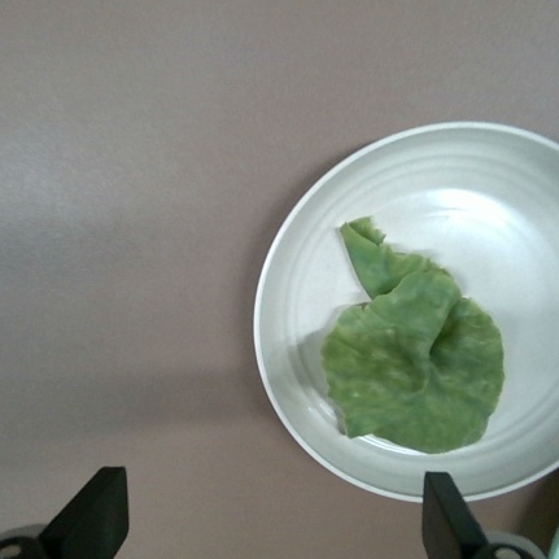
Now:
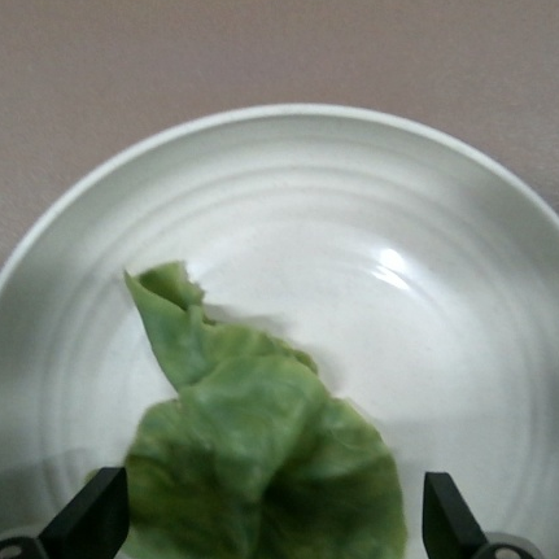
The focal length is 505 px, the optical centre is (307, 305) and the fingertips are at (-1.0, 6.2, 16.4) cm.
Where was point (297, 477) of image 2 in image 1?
[443, 344]
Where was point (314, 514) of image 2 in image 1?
[452, 365]
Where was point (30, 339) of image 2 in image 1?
[283, 264]
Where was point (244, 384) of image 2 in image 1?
[414, 290]
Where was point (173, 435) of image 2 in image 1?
[371, 324]
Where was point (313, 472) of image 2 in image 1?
[452, 341]
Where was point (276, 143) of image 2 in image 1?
[444, 142]
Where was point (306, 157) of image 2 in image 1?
[459, 150]
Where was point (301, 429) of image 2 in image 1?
[447, 316]
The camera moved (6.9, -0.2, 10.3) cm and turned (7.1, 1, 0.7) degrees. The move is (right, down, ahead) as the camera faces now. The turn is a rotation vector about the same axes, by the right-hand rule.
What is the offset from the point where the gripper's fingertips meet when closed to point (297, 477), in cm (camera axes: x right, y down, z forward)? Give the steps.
Same point in image 1: (443, 344)
Lens distortion: small
Corrected for the turn = (443, 344) rotated by (-7.1, -1, -0.7) degrees = (437, 406)
Parallax in x = 437 - 297 = 140 px
Pixels from centre = 437 - 307 = 130 px
Depth = (focal length · move right - pixels from centre · move ahead) / parallax = (505 · 6.9 - 130 · 10.3) / 140 = (3484.5 - 1339) / 140 = 2145.5 / 140 = 15.3 cm
Right of the camera = (x - centre x) · depth / focal length = (297 - 307) · 15.3 / 505 = -0.3 cm
Down from the camera = (y - centre y) · depth / focal length = (477 - 305) · 15.3 / 505 = 5.2 cm
From the fingertips = (right, down, depth) - fingertips = (-0.3, 5.2, 15.3) - (-1.0, 6.2, 16.4) = (0.7, -1.0, -1.1) cm
Between the fingers? maybe
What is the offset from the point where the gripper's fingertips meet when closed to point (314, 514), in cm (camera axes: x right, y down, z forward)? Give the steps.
Same point in image 1: (452, 365)
Lens distortion: small
Corrected for the turn = (452, 365) rotated by (-7.1, -1, -0.7) degrees = (447, 428)
Parallax in x = 447 - 314 = 133 px
Pixels from centre = 447 - 307 = 140 px
Depth = (focal length · move right - pixels from centre · move ahead) / parallax = (505 · 6.9 - 140 · 10.3) / 133 = (3484.5 - 1442) / 133 = 2042.5 / 133 = 15.4 cm
Right of the camera = (x - centre x) · depth / focal length = (314 - 307) · 15.4 / 505 = 0.2 cm
Down from the camera = (y - centre y) · depth / focal length = (514 - 305) · 15.4 / 505 = 6.4 cm
From the fingertips = (right, down, depth) - fingertips = (0.2, 6.4, 15.4) - (-1.0, 6.2, 16.4) = (1.2, 0.2, -1.0) cm
Between the fingers? yes
